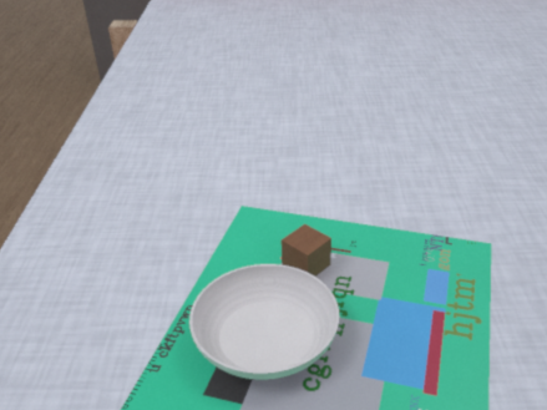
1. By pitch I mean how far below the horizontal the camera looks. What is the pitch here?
35 degrees
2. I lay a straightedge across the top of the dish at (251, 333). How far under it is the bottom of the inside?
1 inch
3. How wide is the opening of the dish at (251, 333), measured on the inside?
4 inches
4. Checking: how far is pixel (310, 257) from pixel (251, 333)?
3 inches
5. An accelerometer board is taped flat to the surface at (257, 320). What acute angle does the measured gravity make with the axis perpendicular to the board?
0 degrees
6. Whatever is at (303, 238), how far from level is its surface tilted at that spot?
0 degrees
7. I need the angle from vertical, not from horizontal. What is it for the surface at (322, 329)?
50 degrees
